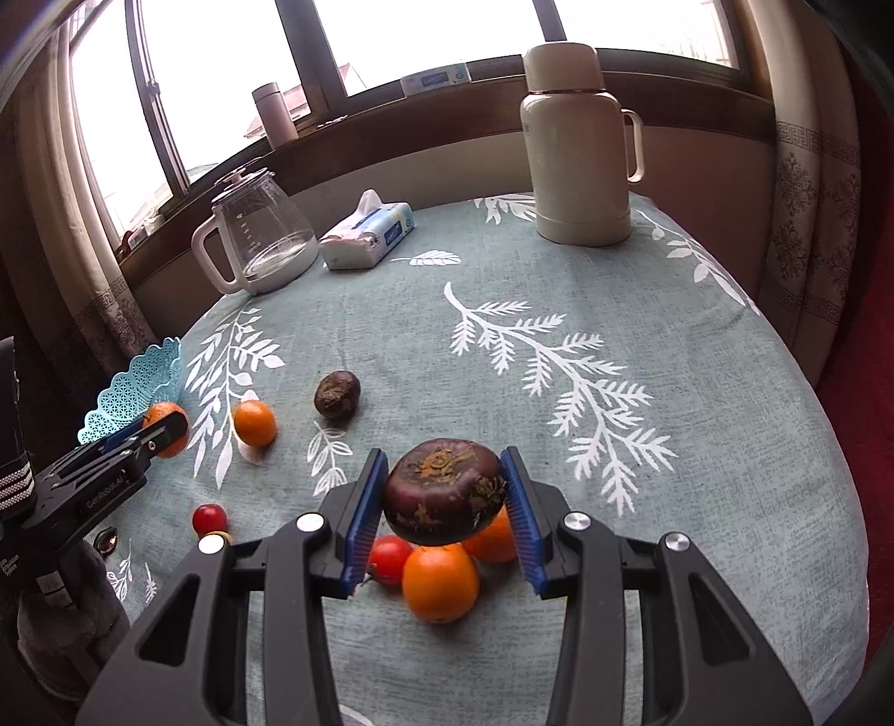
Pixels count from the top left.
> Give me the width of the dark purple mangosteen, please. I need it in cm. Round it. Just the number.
4
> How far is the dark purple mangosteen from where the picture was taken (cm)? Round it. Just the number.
9
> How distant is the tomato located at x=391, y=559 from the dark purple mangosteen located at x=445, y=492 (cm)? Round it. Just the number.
9
